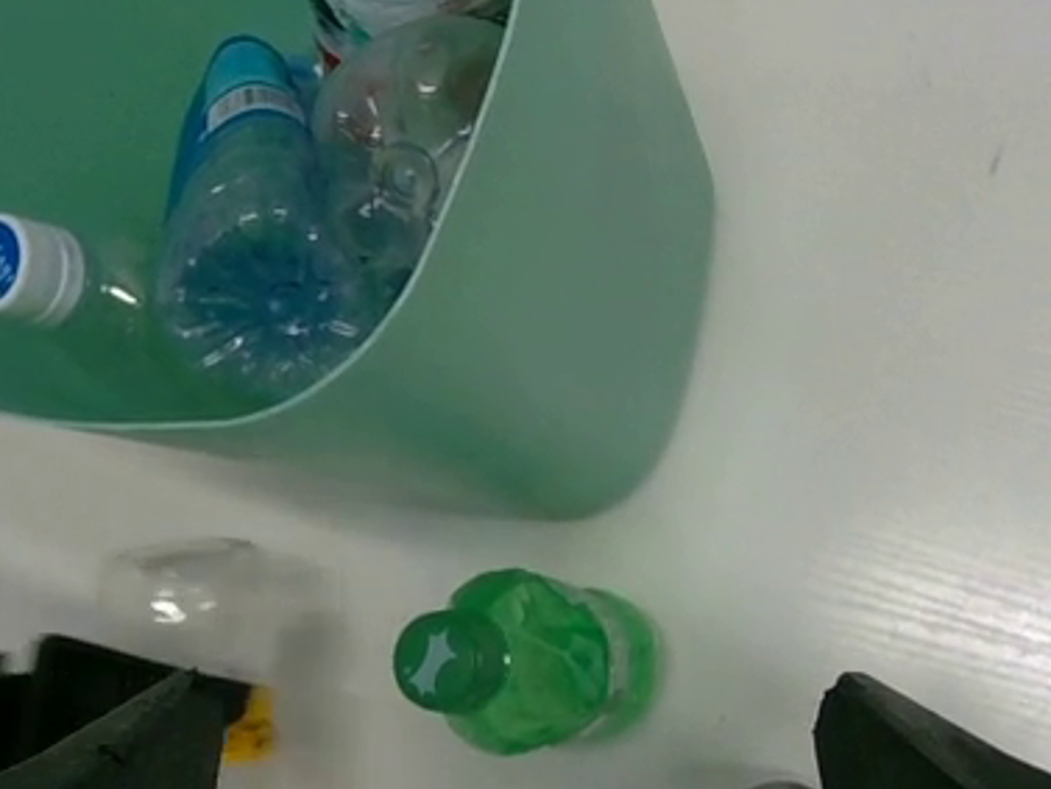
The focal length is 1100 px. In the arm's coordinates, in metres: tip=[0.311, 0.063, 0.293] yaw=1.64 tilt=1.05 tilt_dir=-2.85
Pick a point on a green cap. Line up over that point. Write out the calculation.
Green cap: at (453, 648)
Where the gripper would land: (805, 700)
Gap right in the picture ≈ -0.079 m
Gap up in the picture ≈ 0.015 m
Picture right, in the arm's axes = (cos(yaw), sin(yaw)) = (cos(1.64), sin(1.64)) = (-0.069, 0.998)
Picture up, in the arm's axes = (-sin(yaw), cos(yaw)) = (-0.998, -0.069)
Move = gap right × picture right + gap up × picture up = -0.079 × (-0.069, 0.998) + 0.015 × (-0.998, -0.069) = (-0.010, -0.080) m
Target = tip + move = (0.311, 0.063) + (-0.010, -0.080) = (0.301, -0.017) m
Length of the move = √((-0.010)² + (-0.080)²) = 0.081 m
Already lined up (within 0.02 m)? 0.081 ≥ 0.02, so no
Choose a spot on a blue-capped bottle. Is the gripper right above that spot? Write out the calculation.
Blue-capped bottle: at (269, 299)
Where the gripper would land: (805, 700)
Gap right in the picture ≈ -0.101 m
Gap up in the picture ≈ 0.100 m
Picture right, in the arm's axes = (cos(yaw), sin(yaw)) = (cos(1.64), sin(1.64)) = (-0.069, 0.998)
Picture up, in the arm's axes = (-sin(yaw), cos(yaw)) = (-0.998, -0.069)
Move = gap right × picture right + gap up × picture up = -0.101 × (-0.069, 0.998) + 0.100 × (-0.998, -0.069) = (-0.093, -0.108) m
Target = tip + move = (0.311, 0.063) + (-0.093, -0.108) = (0.218, -0.045) m
Length of the move = √((-0.093)² + (-0.108)²) = 0.143 m
Lined up (within 0.02 m)? 0.143 ≥ 0.02, so no
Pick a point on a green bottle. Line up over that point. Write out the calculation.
Green bottle: at (533, 662)
Where the gripper would land: (805, 700)
Gap right in the picture ≈ -0.067 m
Gap up in the picture ≈ 0.012 m
Picture right, in the arm's axes = (cos(yaw), sin(yaw)) = (cos(1.64), sin(1.64)) = (-0.069, 0.998)
Picture up, in the arm's axes = (-sin(yaw), cos(yaw)) = (-0.998, -0.069)
Move = gap right × picture right + gap up × picture up = -0.067 × (-0.069, 0.998) + 0.012 × (-0.998, -0.069) = (-0.007, -0.068) m
Target = tip + move = (0.311, 0.063) + (-0.007, -0.068) = (0.304, -0.005) m
Length of the move = √((-0.007)² + (-0.068)²) = 0.068 m
Already lined up (within 0.02 m)? 0.068 ≥ 0.02, so no
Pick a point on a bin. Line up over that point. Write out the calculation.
Bin: at (12, 18)
Where the gripper would land: (805, 700)
Gap right in the picture ≈ -0.215 m
Gap up in the picture ≈ 0.216 m
Picture right, in the arm's axes = (cos(yaw), sin(yaw)) = (cos(1.64), sin(1.64)) = (-0.069, 0.998)
Picture up, in the arm's axes = (-sin(yaw), cos(yaw)) = (-0.998, -0.069)
Move = gap right × picture right + gap up × picture up = -0.215 × (-0.069, 0.998) + 0.216 × (-0.998, -0.069) = (-0.201, -0.229) m
Target = tip + move = (0.311, 0.063) + (-0.201, -0.229) = (0.110, -0.166) m
Length of the move = √((-0.201)² + (-0.229)²) = 0.305 m
Already lined up (within 0.02 m)? 0.305 ≥ 0.02, so no
